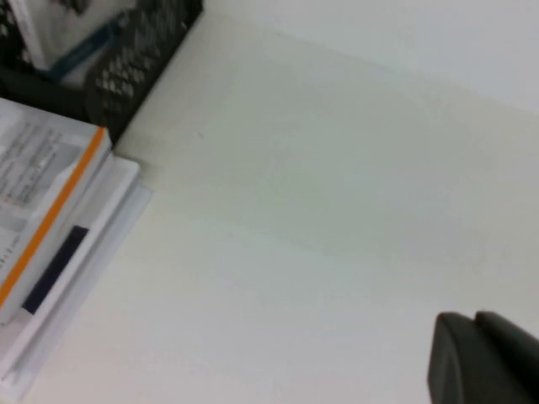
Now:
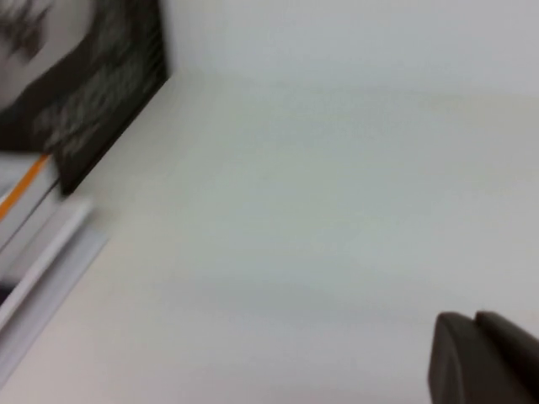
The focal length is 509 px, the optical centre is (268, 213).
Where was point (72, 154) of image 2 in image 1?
[121, 108]
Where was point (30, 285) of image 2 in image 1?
[95, 235]
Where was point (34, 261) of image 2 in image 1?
[98, 214]
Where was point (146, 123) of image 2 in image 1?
[182, 71]
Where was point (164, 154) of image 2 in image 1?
[197, 111]
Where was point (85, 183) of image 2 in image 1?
[131, 134]
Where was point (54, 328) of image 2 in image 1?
[112, 268]
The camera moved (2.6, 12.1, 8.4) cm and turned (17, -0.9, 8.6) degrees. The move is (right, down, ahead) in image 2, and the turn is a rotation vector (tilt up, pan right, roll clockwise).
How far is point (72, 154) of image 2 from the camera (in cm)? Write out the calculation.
Same point in image 1: (121, 108)
Lens distortion: small
With the camera's turn undone = (121, 108) rotated by (-17, 0.9, -8.6) degrees = (129, 282)
Parallax in y = 282 − 154 = 128 px
Pixels from centre = 282 − 213 = 69 px
Depth = (focal length × move down − pixels from centre × move ahead) / parallax = (509 × 12.1 − 69 × 8.4) / 128 = (6158.9 − 579.6) / 128 = 5579.3 / 128 = 43.6 cm
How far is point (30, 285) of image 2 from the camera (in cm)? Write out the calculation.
Same point in image 1: (95, 235)
Lens distortion: small
With the camera's turn undone = (95, 235) rotated by (-17, 0.9, -8.6) degrees = (110, 419)
Parallax in y = 419 − 285 = 134 px
Pixels from centre = 419 − 213 = 206 px
Depth = (focal length × move down − pixels from centre × move ahead) / parallax = (509 × 12.1 − 206 × 8.4) / 134 = (6158.9 − 1730.4) / 134 = 4428.5 / 134 = 33.0 cm
